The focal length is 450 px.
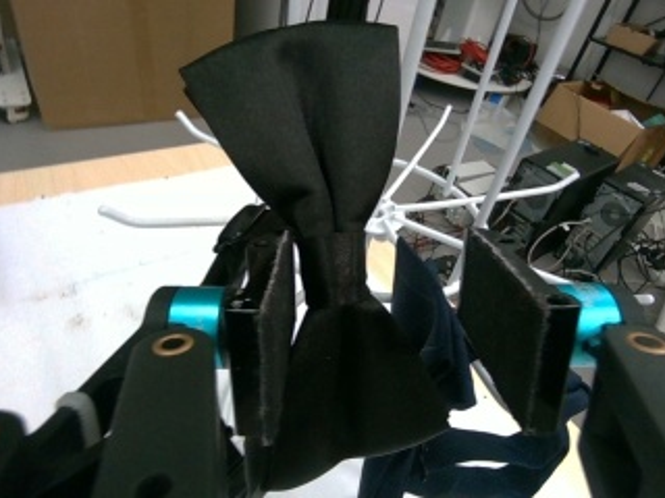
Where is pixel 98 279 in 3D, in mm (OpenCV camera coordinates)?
(-208, 27, 401)

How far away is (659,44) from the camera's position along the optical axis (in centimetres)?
239.6

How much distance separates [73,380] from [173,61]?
1745 mm

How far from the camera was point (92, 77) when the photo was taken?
167.6 cm

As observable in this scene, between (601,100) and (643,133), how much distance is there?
41.2 cm

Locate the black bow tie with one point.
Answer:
[325, 196]

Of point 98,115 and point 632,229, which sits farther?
point 98,115

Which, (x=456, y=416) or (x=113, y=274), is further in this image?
(x=113, y=274)

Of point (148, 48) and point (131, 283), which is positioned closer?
point (131, 283)

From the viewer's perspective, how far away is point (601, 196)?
57.68 inches

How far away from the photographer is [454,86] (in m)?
2.832

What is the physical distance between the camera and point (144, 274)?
0.413 m

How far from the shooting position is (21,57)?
1903 millimetres

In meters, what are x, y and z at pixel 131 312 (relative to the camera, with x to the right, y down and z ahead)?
(-0.169, 0.054, 0.380)

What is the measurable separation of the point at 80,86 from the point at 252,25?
0.866 m

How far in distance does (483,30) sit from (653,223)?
1.561 meters

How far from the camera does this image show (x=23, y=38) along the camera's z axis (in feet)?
4.927

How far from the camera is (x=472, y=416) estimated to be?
0.362m
